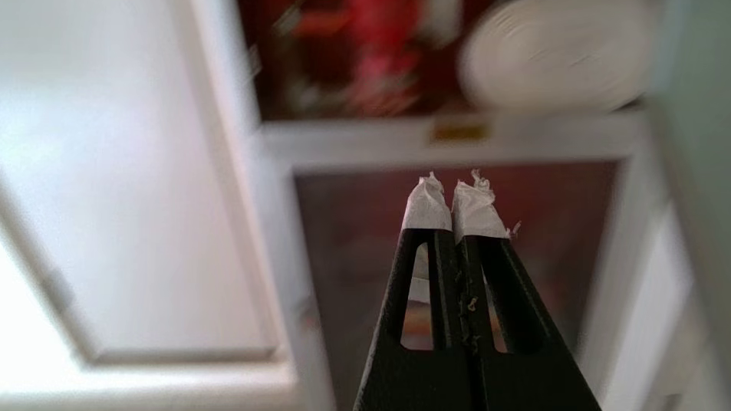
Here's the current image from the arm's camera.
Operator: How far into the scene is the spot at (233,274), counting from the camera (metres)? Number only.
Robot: 1.240
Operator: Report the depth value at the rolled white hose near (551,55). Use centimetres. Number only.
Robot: 71.5
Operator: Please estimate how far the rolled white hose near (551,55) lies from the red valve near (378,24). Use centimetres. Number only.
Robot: 25.7
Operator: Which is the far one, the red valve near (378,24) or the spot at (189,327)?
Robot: spot at (189,327)
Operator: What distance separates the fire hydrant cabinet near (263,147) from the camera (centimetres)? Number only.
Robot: 80.4
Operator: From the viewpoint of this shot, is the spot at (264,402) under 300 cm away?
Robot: Yes
